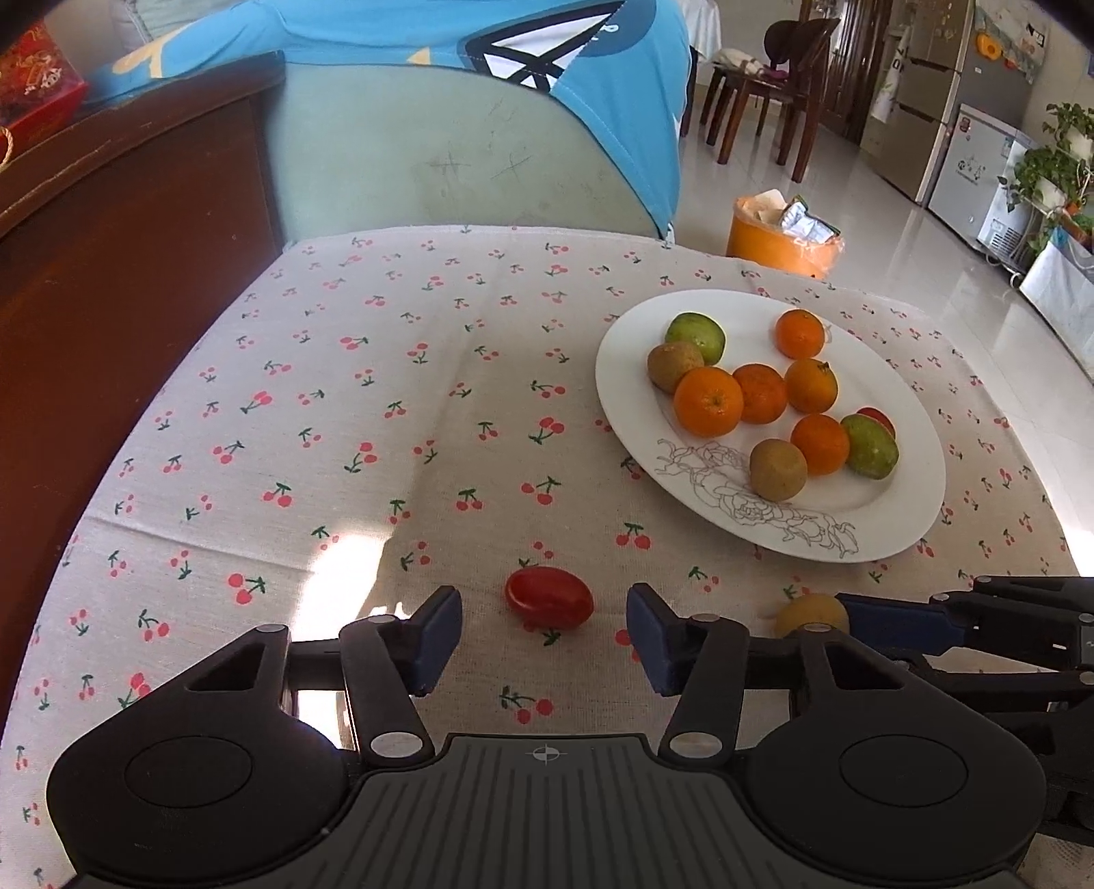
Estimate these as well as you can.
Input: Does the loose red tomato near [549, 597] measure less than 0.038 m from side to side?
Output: yes
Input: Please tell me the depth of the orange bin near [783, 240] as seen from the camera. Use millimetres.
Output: 663 mm
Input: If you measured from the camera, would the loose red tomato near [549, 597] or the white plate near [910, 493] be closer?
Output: the loose red tomato
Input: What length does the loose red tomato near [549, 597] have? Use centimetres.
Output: 3.1 cm
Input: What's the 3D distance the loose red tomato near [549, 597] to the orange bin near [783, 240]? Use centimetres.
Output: 72.6 cm
